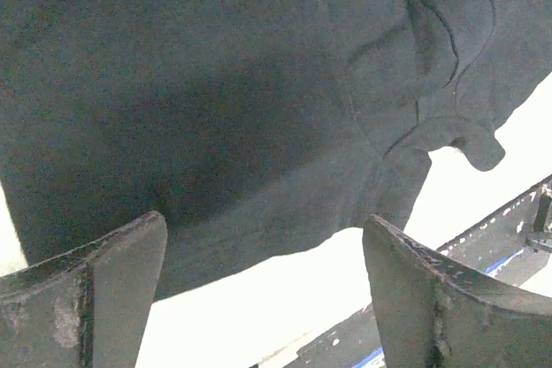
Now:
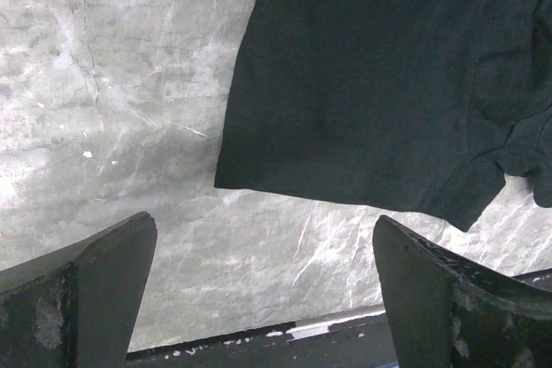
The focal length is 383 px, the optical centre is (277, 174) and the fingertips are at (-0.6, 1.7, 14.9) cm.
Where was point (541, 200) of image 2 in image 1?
[480, 164]
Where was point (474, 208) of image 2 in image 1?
[403, 208]
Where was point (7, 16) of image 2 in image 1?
out of view
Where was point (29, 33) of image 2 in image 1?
out of view
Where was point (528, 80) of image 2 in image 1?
[417, 61]
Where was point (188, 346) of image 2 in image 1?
out of view
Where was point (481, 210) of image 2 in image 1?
[412, 206]
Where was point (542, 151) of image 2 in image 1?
[464, 116]
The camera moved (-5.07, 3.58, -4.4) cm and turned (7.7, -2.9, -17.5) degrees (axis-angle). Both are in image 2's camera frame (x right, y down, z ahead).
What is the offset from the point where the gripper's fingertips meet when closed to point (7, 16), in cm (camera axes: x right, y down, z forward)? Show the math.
Same point in image 1: out of view, so can't triangulate
Estimated depth ≈ 13.4 cm
Right of the camera ≈ -9.6 cm
Down from the camera ≈ -5.6 cm
Offset = (right, down, depth) - fingertips = (-9.6, -5.6, 13.4) - (-0.6, 1.7, 14.9) = (-9.0, -7.3, -1.5) cm
Between the fingers? no
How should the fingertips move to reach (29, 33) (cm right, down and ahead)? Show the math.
Same point in image 1: out of view, so can't triangulate
Estimated depth ≈ 13.9 cm
Right of the camera = (x - centre x) * depth / focal length = (29 - 277) * 13.9 / 383 = -9.0 cm
Down from the camera = (y - centre y) * depth / focal length = (33 - 174) * 13.9 / 383 = -5.1 cm
Offset = (right, down, depth) - fingertips = (-9.0, -5.1, 13.9) - (-0.6, 1.7, 14.9) = (-8.4, -6.8, -1.0) cm
Between the fingers? no
